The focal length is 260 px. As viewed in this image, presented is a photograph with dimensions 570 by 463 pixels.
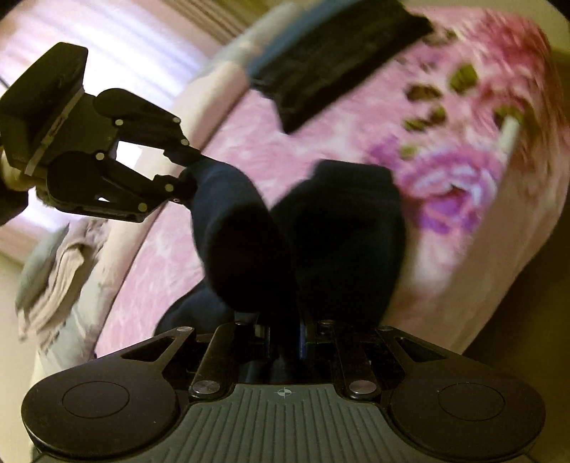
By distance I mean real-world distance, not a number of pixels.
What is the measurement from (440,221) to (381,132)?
143mm

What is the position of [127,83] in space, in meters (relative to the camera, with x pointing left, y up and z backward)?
(1.041, 1.093, -1.353)

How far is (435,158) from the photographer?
221 mm

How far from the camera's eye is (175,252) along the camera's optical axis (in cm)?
55.5

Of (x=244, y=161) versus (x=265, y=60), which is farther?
(x=244, y=161)

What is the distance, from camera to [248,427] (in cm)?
4.3

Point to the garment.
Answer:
[342,227]

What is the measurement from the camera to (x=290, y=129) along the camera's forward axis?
413 mm

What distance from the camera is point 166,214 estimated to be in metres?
0.692

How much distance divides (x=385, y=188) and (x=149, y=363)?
0.733 ft

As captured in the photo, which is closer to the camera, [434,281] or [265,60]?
[434,281]

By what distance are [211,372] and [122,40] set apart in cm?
204.2

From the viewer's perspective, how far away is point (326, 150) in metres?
0.338

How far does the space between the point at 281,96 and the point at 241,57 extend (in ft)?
1.505

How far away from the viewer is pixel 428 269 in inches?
7.65

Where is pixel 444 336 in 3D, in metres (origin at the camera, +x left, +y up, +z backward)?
(-0.170, -0.097, -0.229)

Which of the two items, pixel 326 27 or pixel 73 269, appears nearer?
pixel 326 27

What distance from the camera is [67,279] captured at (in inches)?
30.83
